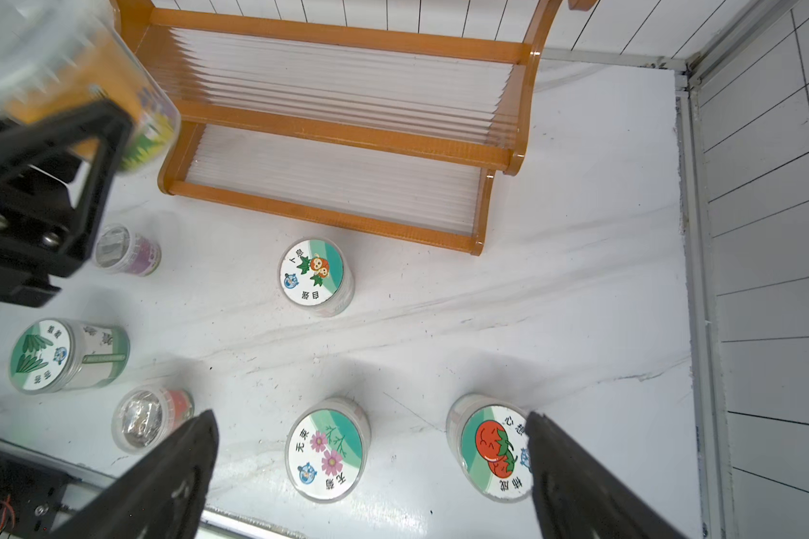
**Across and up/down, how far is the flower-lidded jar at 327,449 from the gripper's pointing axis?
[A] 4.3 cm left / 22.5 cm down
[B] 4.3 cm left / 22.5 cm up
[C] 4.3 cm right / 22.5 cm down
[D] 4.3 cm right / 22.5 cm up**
[A] 4.3 cm left / 22.5 cm down

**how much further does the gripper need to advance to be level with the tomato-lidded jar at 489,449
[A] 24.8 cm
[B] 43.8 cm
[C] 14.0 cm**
[C] 14.0 cm

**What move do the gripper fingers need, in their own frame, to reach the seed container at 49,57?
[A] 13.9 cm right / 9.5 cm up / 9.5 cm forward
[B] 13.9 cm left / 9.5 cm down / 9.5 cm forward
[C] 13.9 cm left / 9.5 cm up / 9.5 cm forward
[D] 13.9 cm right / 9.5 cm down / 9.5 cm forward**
[C] 13.9 cm left / 9.5 cm up / 9.5 cm forward

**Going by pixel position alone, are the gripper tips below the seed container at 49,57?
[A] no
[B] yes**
[B] yes

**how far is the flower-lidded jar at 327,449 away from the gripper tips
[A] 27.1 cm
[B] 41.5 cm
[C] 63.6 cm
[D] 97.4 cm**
[A] 27.1 cm

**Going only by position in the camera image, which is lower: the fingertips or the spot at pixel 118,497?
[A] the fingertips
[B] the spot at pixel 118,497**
[B] the spot at pixel 118,497

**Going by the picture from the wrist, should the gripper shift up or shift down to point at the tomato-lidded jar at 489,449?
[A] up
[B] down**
[B] down

